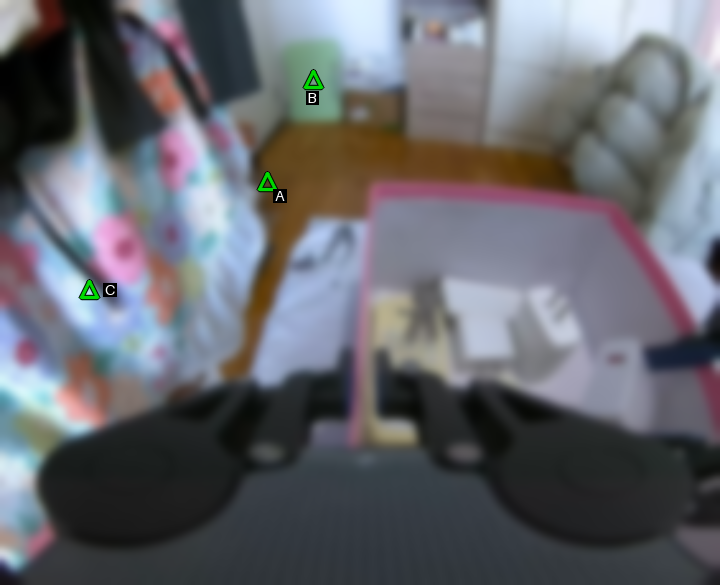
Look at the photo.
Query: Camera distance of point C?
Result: Somewhere near 50.1 centimetres.
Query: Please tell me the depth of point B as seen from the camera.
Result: Looks like 196.0 centimetres.
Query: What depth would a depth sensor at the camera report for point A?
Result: Maybe 165.4 centimetres.
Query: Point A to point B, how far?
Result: I get 89.7 centimetres.
